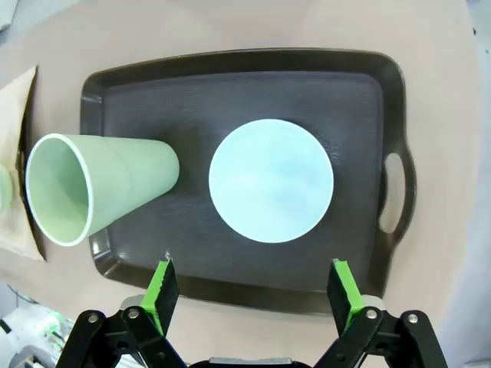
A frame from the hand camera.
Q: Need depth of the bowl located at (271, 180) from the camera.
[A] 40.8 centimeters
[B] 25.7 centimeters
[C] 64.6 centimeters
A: B
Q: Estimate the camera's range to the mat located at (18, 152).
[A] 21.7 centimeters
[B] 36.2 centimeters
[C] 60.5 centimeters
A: B
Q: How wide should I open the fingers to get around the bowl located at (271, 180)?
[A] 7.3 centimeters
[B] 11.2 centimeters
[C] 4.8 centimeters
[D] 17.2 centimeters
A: B
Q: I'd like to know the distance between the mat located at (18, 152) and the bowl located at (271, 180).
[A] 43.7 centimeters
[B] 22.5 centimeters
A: A
